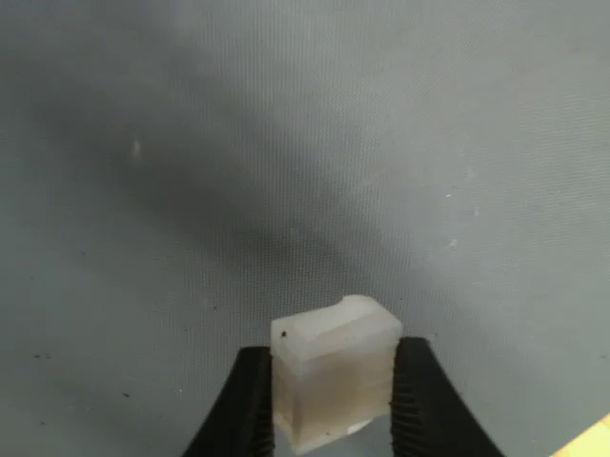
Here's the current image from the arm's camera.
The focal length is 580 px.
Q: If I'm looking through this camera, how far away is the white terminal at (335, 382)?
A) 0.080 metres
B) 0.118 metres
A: B
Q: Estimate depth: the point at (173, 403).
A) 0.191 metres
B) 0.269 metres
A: A
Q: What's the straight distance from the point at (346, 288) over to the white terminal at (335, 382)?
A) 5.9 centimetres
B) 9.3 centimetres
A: A
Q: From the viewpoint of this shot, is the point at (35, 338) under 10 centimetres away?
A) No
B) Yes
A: A
